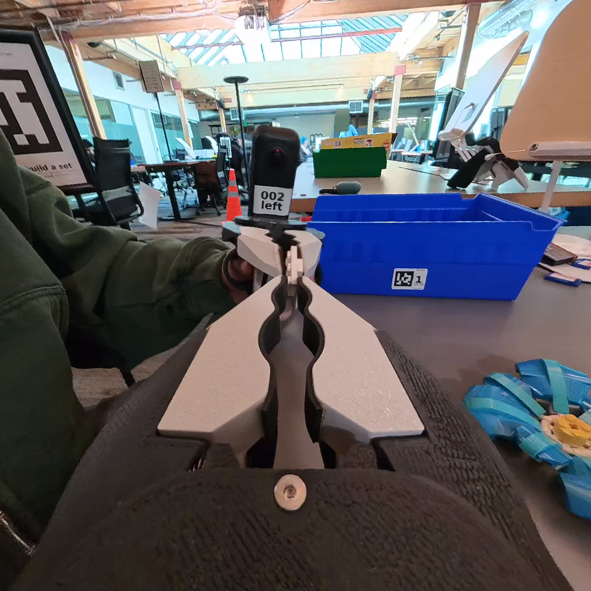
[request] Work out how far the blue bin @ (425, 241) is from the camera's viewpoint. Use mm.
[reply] 320 mm.
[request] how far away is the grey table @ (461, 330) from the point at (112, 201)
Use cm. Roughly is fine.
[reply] 281 cm.
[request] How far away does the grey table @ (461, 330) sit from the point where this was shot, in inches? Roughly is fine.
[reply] 12 in.
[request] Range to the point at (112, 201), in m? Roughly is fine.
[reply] 2.34 m.
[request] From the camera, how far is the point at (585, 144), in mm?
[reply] 412 mm.
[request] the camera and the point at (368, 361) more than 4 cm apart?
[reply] Yep.
